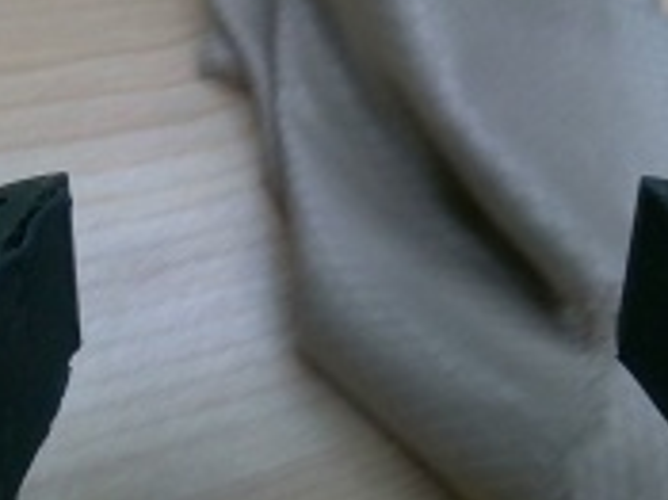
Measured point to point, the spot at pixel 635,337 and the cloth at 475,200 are 44 mm apart.
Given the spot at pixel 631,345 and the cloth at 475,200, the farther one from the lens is the cloth at 475,200.
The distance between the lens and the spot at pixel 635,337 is 99 mm.
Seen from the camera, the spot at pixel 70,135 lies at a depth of 148 mm.
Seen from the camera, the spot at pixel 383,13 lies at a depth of 130 mm.
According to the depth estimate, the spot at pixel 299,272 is 135 mm from the camera.
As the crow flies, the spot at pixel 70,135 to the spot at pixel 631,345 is 101 mm.
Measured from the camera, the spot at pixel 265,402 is 131 mm away.
